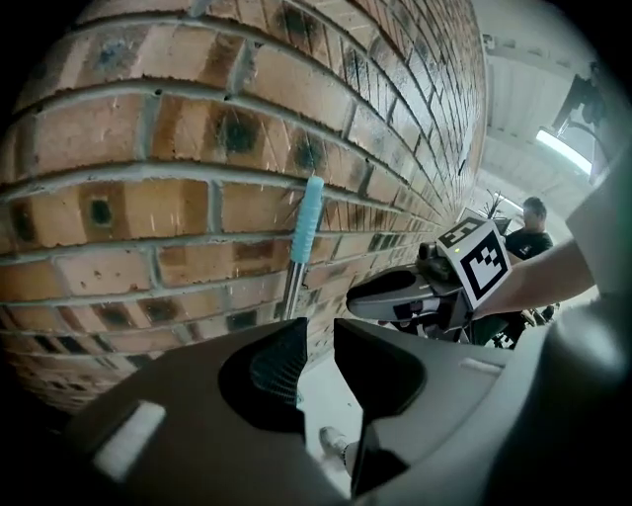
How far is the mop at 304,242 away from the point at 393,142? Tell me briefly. Close to 219 millimeters.
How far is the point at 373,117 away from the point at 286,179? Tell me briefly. Close to 148 millimeters.
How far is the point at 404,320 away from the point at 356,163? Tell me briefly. Close to 205 millimeters.
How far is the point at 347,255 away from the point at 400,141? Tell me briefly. Close to 235 millimeters.
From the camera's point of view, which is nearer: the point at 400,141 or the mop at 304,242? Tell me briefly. The mop at 304,242 is nearer the lens.
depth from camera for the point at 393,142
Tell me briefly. Depth: 198 millimeters.
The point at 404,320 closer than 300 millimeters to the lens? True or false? true
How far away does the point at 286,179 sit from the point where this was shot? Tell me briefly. It's roughly 140 millimeters from the lens.
